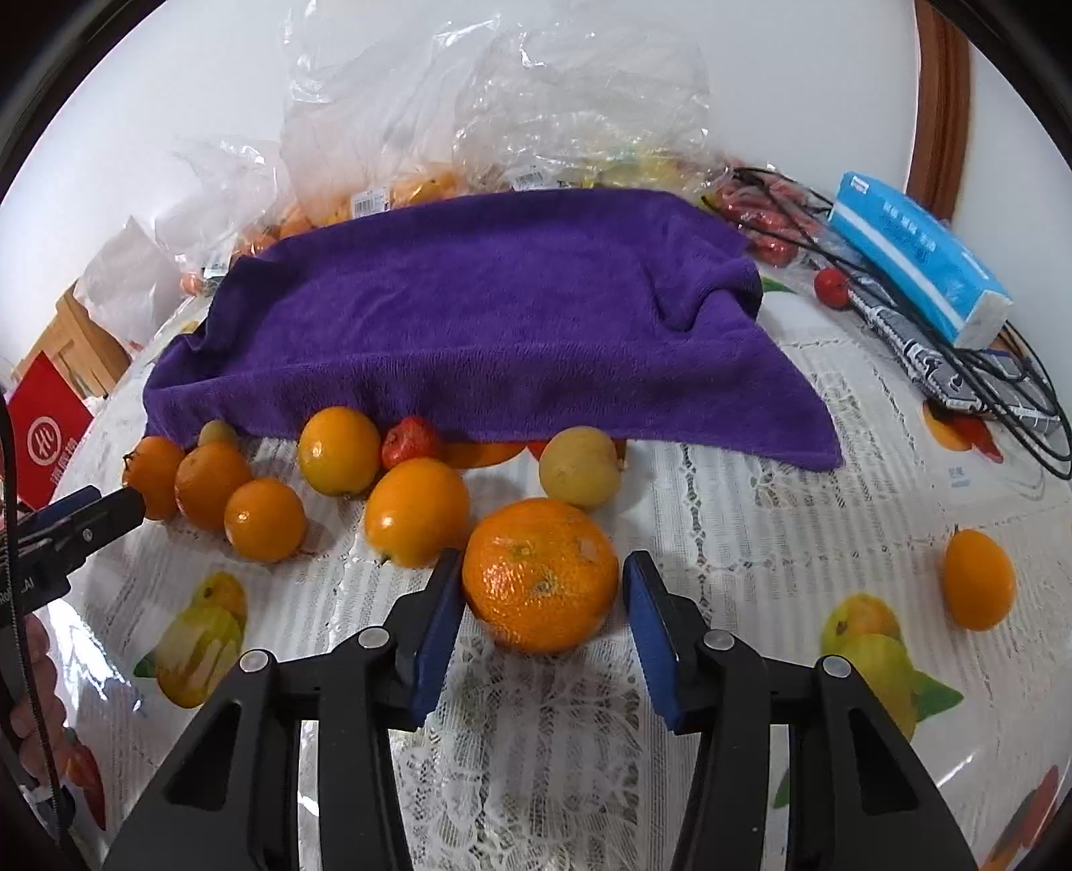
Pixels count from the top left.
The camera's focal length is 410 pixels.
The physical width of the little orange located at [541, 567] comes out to 4.0 cm.
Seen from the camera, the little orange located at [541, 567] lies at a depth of 9.7 cm.
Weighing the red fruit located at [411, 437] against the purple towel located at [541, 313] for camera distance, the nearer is the red fruit.
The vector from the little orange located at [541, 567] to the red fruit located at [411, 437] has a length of 7.2 cm.
